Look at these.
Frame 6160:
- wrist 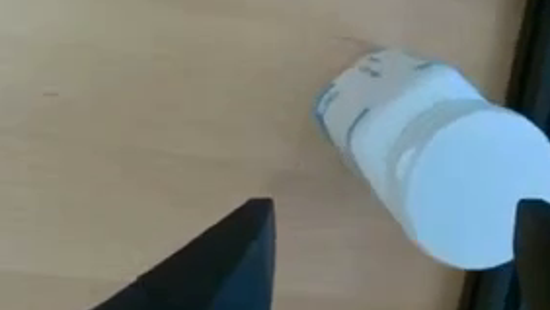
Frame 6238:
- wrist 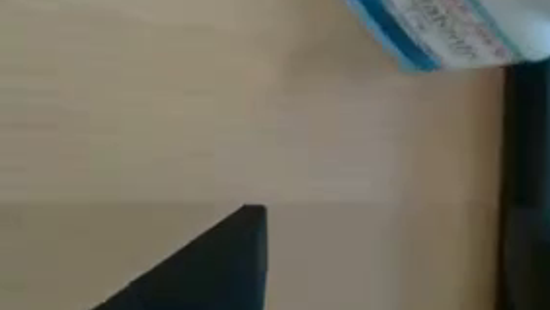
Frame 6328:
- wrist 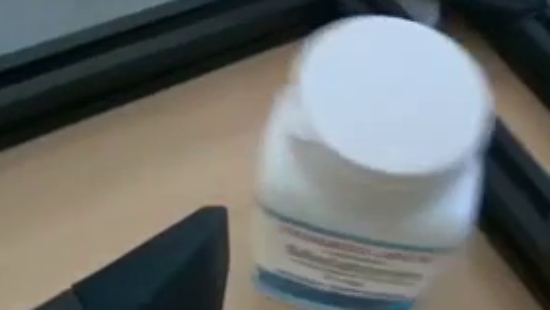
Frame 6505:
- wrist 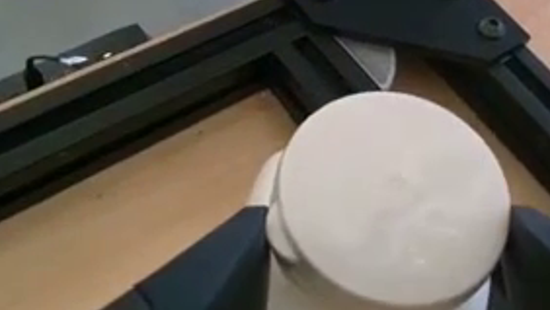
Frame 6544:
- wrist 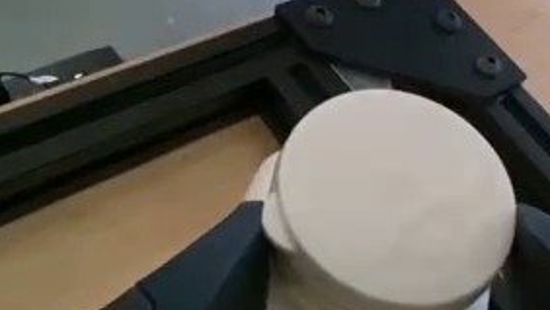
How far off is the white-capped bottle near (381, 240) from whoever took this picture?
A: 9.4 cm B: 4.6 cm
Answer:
A: 9.4 cm
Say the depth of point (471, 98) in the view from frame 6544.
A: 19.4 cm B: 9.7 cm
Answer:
A: 19.4 cm
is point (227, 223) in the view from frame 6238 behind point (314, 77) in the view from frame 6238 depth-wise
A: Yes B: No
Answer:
B: No
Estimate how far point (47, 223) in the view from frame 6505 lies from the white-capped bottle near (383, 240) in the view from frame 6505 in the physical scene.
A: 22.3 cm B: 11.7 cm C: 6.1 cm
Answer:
B: 11.7 cm
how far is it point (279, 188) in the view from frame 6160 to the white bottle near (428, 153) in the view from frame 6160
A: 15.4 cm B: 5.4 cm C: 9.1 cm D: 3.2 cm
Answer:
C: 9.1 cm
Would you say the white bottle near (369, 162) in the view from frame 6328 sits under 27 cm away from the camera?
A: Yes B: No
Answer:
A: Yes
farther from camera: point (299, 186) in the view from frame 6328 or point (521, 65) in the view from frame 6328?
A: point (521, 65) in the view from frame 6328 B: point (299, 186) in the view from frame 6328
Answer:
A: point (521, 65) in the view from frame 6328
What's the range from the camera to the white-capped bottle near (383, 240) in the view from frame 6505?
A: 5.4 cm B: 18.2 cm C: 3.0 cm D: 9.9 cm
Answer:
D: 9.9 cm
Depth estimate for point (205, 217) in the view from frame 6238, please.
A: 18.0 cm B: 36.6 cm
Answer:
A: 18.0 cm
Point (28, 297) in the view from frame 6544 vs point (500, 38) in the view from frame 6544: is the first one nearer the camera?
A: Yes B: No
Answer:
A: Yes
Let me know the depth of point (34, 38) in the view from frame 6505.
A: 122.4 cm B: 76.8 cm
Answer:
A: 122.4 cm
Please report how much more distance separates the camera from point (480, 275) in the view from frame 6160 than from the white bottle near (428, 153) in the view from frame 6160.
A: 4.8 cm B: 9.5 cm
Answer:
B: 9.5 cm
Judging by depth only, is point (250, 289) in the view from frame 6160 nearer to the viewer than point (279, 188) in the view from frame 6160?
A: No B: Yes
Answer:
B: Yes
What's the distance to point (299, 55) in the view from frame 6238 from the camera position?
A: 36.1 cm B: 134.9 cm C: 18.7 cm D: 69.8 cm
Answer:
C: 18.7 cm
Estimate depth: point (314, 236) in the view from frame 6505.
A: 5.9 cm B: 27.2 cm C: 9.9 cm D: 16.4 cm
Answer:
C: 9.9 cm
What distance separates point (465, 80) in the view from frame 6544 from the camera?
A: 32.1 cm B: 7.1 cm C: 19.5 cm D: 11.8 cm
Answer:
C: 19.5 cm
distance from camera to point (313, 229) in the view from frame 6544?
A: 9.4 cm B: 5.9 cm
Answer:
A: 9.4 cm
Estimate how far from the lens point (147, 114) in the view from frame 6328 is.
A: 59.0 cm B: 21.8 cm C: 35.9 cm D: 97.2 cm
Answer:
B: 21.8 cm
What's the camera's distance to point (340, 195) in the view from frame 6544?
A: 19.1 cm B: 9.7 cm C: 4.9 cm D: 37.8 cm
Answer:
B: 9.7 cm
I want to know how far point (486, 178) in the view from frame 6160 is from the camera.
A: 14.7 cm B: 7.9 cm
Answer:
A: 14.7 cm
